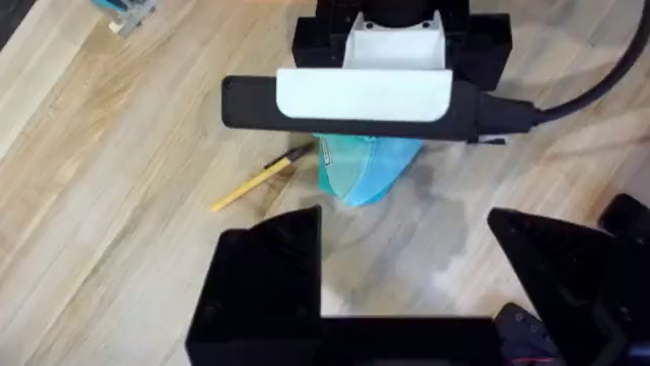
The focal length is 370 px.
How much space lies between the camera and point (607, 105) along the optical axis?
1.402 ft

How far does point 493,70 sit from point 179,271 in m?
0.401

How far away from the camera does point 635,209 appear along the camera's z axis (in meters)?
0.407

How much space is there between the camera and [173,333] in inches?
17.65

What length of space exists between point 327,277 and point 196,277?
0.159 metres

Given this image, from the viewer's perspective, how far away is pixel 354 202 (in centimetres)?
39.8

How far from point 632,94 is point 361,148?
0.335m

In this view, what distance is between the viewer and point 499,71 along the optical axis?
0.998 feet

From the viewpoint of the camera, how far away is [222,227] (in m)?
0.450

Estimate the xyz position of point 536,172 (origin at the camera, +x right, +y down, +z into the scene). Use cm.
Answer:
(24.9, -1.7, 42.9)

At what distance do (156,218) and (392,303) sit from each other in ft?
0.996

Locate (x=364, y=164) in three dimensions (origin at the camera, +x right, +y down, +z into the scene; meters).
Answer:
(0.041, -0.022, 0.359)

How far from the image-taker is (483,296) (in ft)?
1.400

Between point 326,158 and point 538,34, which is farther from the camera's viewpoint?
point 538,34

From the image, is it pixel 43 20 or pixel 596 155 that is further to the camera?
pixel 43 20

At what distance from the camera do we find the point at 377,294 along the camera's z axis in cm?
43.5

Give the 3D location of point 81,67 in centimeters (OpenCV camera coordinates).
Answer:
(-30.7, -15.2, 47.2)

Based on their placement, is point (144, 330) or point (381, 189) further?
point (144, 330)

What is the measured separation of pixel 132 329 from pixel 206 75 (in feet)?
1.067

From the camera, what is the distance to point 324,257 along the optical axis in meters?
0.441

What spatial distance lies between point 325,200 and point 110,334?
1.022ft

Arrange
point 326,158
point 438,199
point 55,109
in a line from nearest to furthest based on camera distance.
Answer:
point 326,158, point 438,199, point 55,109

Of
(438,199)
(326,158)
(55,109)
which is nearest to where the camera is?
(326,158)
